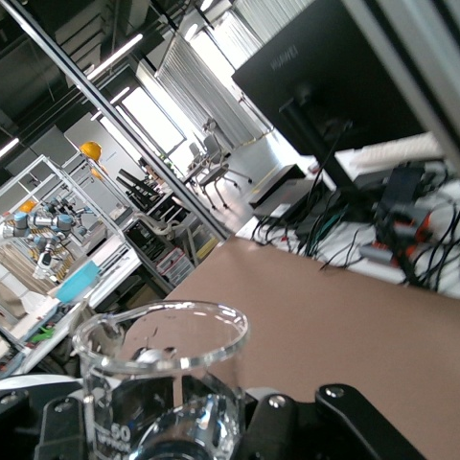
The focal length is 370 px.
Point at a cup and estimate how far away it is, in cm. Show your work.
Position in the image: (165, 397)
Opposite edges: (83, 380), (241, 380)
Apparent size = 241 - 83 = 158 px
True size ≈ 4.5 cm
Depth = focal length · true size / apparent size = 370 · 4.5 / 158 = 10.5 cm
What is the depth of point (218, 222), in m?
1.433
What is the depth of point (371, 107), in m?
0.725
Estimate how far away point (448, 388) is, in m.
0.440
